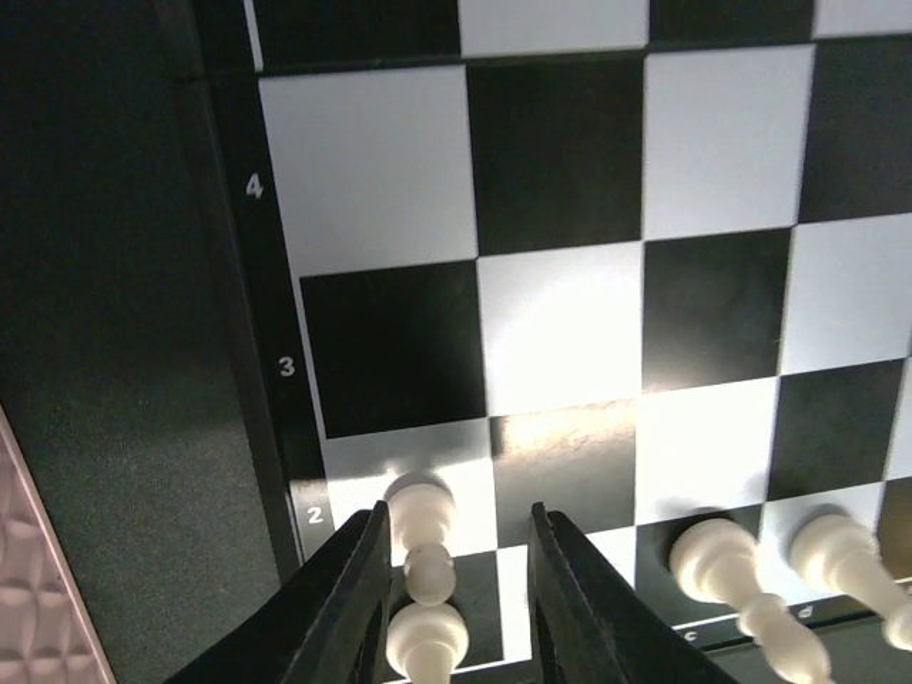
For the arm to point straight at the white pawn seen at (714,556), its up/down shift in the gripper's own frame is two centimetres down.
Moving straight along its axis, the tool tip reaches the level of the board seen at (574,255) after three centimetres.
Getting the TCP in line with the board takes two centimetres to the right and four centimetres up.
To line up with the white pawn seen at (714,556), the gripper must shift right.
